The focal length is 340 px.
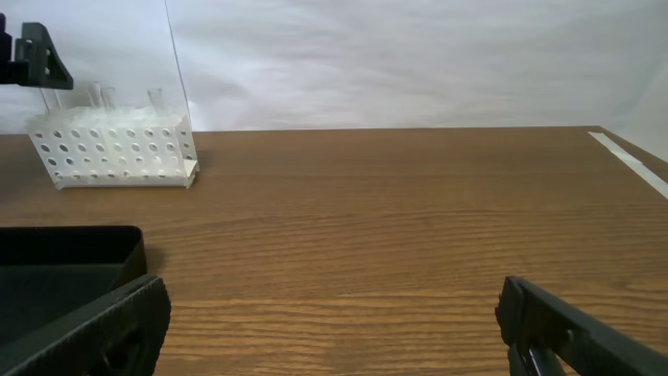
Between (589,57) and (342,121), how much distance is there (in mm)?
445

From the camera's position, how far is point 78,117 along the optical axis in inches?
16.65

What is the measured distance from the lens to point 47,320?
280mm

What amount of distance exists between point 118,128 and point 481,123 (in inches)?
23.35

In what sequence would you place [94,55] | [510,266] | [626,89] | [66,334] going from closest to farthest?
[66,334], [510,266], [94,55], [626,89]

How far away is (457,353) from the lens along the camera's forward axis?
0.857ft

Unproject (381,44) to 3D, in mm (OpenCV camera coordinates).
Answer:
(77, -241, 555)

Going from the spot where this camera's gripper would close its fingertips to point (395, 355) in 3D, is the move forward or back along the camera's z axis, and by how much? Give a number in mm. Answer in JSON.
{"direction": "forward", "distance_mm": 161}

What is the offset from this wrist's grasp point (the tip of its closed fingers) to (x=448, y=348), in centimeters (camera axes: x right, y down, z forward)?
(8.8, 9.3, 16.7)

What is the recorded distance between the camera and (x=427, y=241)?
371mm

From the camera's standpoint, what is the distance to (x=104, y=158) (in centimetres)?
42.5

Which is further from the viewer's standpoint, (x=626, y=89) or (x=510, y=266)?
(x=626, y=89)

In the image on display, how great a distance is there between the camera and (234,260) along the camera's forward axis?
0.343 metres

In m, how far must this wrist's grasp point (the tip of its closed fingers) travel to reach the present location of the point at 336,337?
0.194

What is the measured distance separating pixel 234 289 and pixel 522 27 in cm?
59.0

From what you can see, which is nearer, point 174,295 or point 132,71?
point 174,295

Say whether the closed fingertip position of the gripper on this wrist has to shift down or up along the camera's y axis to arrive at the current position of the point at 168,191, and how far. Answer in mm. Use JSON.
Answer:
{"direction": "up", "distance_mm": 29}

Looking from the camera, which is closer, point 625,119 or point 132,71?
point 132,71

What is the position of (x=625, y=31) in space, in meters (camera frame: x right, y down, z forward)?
(0.491, -0.270, 0.571)

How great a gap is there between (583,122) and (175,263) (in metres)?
0.751

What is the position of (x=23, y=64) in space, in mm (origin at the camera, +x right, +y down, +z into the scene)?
(-314, -129, 342)

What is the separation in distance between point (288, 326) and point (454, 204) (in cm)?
26.1

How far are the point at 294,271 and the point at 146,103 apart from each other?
443 mm

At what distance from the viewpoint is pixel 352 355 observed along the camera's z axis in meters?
0.258

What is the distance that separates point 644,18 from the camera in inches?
22.12

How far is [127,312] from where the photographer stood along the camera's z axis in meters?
0.078

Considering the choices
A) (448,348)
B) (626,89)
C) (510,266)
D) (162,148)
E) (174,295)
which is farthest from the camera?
(626,89)
